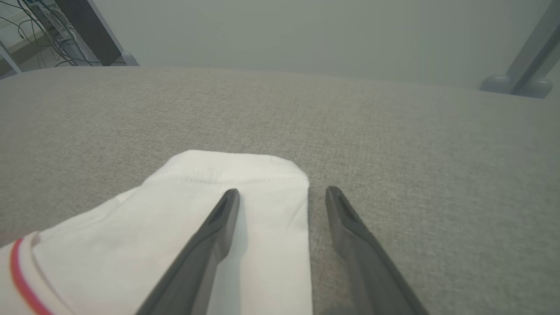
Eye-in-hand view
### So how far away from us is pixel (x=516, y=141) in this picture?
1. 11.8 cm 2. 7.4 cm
1.

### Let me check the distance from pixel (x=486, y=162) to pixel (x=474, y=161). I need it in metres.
0.005 m

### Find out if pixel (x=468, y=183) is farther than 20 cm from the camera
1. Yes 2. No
2.

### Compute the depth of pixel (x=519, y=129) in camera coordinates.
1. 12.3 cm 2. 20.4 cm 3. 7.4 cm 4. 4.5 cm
1.

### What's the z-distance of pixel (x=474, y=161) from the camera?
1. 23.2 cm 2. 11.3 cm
2.

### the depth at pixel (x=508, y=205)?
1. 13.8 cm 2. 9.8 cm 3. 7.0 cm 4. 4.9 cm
2.

